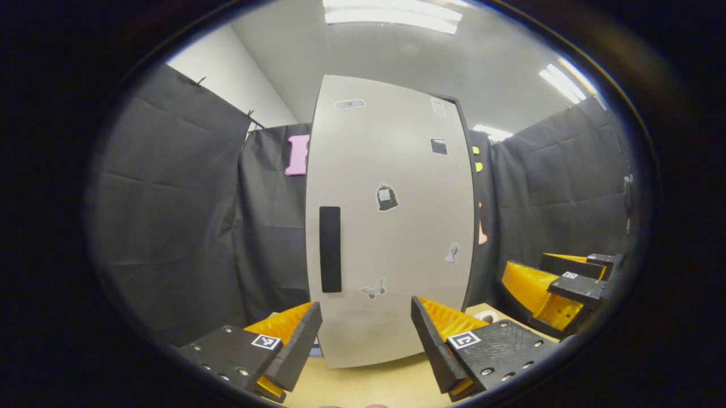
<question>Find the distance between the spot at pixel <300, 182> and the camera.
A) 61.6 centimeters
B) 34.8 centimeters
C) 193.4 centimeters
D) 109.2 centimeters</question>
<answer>D) 109.2 centimeters</answer>
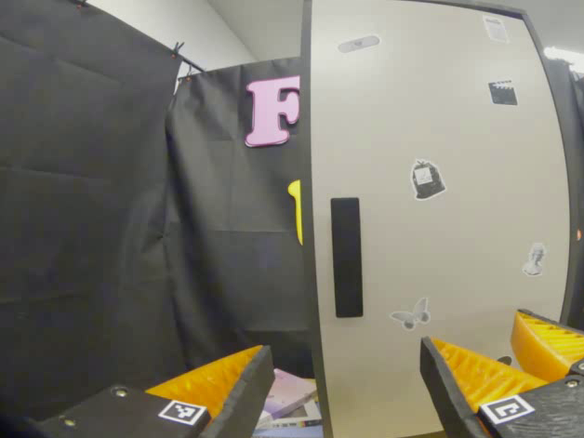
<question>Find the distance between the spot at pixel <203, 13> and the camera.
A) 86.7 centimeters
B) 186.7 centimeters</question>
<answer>B) 186.7 centimeters</answer>
